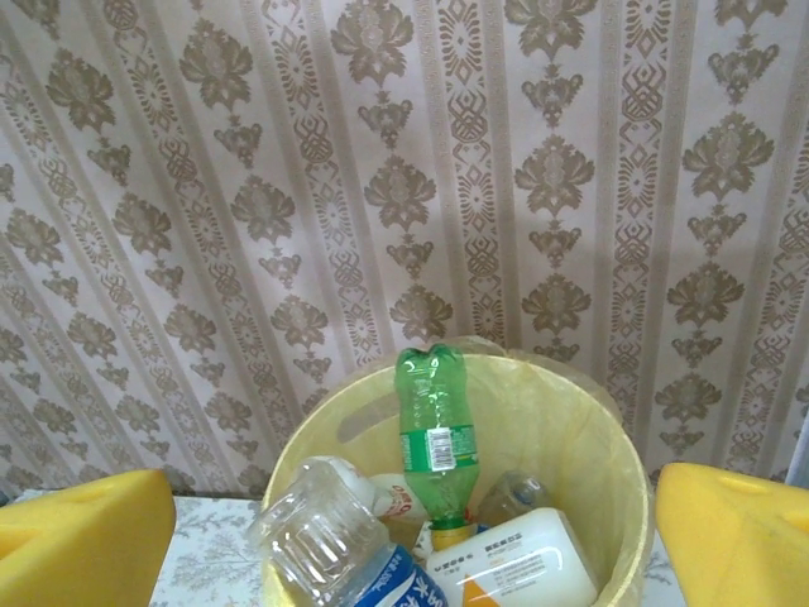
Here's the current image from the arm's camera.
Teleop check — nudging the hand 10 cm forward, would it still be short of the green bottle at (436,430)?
yes
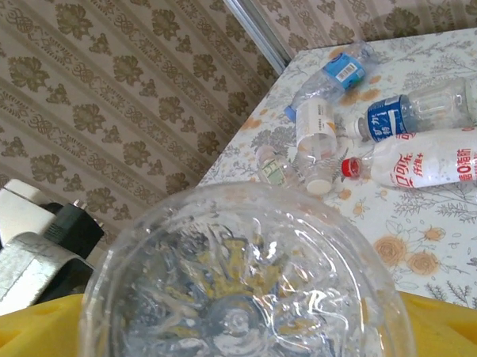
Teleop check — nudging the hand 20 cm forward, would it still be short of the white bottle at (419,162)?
yes
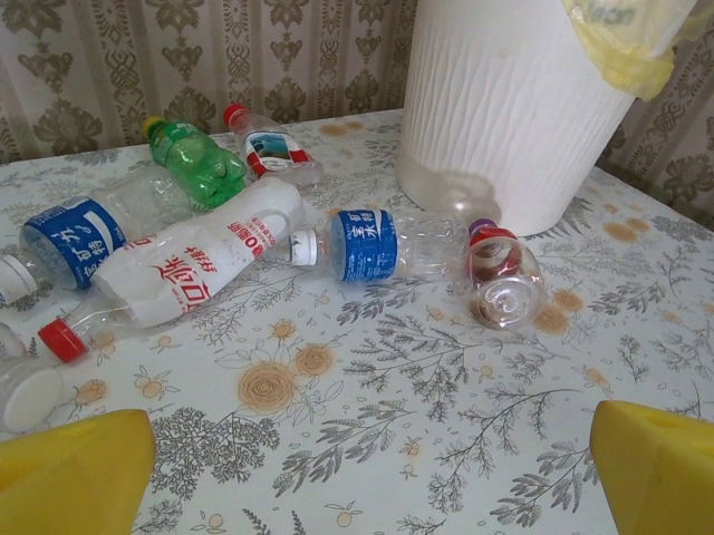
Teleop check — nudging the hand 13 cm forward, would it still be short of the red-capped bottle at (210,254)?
yes
